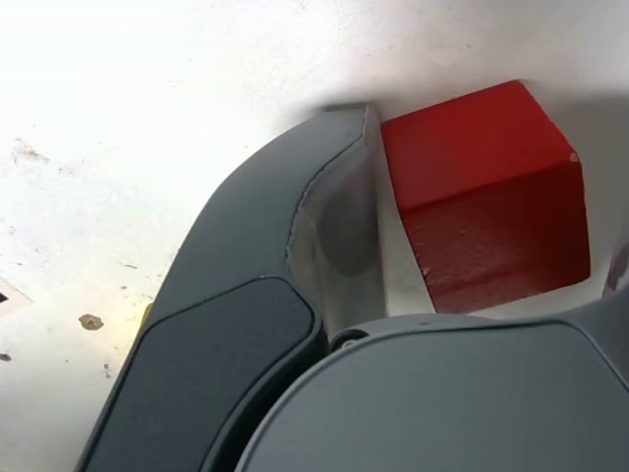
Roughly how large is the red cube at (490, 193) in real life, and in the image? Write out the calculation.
True span ≈ 5.3 cm
Opposite edges: (463, 97), (521, 297)
Span in pixels = √((521 - 463)² + (297 - 97)²) = 208 px
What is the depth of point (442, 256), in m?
0.114
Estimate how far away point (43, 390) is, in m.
0.195
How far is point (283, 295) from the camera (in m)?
0.072
